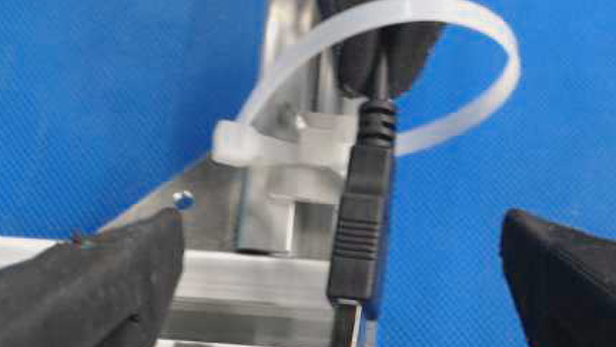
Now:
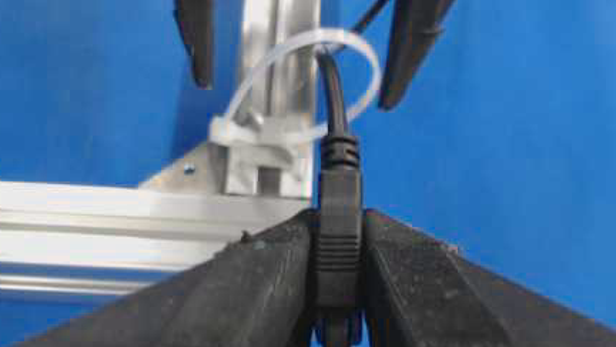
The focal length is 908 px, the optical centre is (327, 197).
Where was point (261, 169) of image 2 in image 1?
[299, 205]
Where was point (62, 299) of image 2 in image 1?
out of view
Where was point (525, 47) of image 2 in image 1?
out of view
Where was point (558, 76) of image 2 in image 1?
out of view
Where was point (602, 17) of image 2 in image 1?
out of view
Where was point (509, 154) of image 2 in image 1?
out of view
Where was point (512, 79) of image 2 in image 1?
out of view
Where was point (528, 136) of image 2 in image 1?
out of view
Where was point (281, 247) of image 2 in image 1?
on the gripper
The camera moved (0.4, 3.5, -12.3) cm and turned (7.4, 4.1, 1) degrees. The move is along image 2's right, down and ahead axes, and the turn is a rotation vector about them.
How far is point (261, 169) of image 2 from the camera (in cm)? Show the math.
Match in image 1: (299, 205)
Lens distortion: small
Corrected for the turn = (299, 205) rotated by (-7.4, -4.1, -1) degrees = (234, 325)
Parallax in y = 325 - 169 = 156 px
Pixels from centre = 325 - 197 = 128 px
Depth = (focal length * move down - pixels from centre * move ahead) / parallax = (908 * 3.5 - 128 * (-12.3)) / 156 = (3178 - (-1574.4)) / 156 = 4752.4 / 156 = 30.5 cm
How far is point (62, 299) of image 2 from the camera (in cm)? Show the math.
Match in image 1: out of view, so can't triangulate
Depth: about 29.6 cm
